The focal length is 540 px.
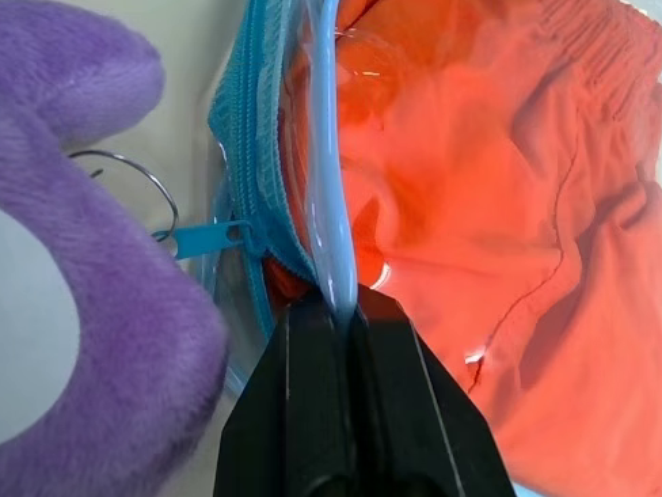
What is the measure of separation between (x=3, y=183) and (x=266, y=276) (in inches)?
1.79

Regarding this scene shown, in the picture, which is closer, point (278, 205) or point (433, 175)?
point (278, 205)

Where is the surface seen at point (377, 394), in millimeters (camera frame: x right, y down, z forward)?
(6, 18, 66)

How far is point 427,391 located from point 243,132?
0.202 feet

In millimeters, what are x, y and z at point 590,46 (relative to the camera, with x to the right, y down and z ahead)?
(93, -73, 196)

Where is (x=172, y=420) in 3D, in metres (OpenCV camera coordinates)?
(-0.023, 0.025, 0.076)

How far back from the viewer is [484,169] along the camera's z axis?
14.5cm

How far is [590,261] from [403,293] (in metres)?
0.081

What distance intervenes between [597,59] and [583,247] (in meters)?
0.076

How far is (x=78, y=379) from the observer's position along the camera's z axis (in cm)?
7.2

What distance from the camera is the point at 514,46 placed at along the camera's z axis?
0.173m

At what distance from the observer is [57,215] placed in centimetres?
7.7

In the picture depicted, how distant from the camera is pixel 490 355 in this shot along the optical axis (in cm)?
13.2

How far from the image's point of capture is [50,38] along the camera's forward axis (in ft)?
0.299

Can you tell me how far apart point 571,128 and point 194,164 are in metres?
0.125

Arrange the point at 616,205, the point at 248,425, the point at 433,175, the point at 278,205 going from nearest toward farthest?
the point at 248,425
the point at 278,205
the point at 433,175
the point at 616,205

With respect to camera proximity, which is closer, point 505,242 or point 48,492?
point 48,492

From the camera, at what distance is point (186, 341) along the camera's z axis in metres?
0.078

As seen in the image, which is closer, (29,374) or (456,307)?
(29,374)

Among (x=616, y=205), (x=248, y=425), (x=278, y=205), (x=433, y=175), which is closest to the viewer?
(x=248, y=425)

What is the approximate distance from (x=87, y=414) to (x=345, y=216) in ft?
0.165

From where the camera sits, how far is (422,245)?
125 mm

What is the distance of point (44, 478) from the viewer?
0.219 feet
